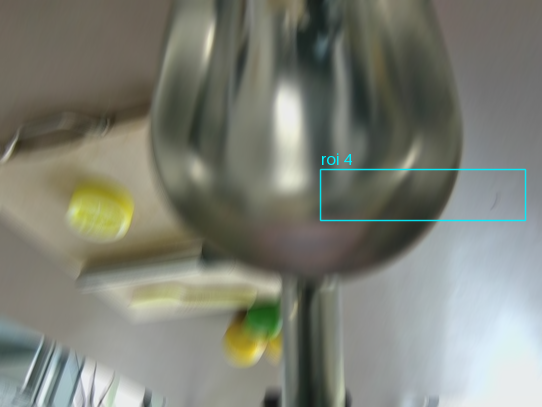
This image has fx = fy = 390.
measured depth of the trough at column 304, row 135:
12.2 centimeters
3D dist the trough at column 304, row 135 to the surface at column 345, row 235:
3.5 centimeters
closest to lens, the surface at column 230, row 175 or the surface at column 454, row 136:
the surface at column 230, row 175
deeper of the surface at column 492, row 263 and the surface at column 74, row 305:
the surface at column 74, row 305
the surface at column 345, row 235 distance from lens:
12.6 centimeters
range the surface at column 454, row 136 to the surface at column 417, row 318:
53.1 centimeters
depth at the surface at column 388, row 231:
13.2 centimeters
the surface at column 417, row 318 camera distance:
63.0 centimeters
